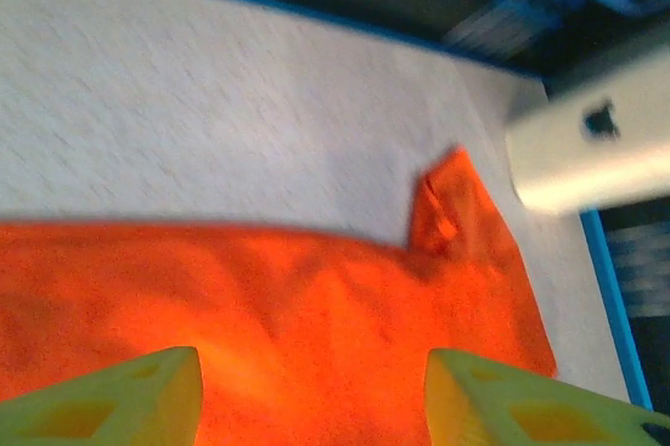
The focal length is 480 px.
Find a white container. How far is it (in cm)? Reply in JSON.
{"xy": [612, 142], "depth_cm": 50.7}
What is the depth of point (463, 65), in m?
0.619
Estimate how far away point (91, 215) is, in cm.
31.9
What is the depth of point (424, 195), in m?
0.496
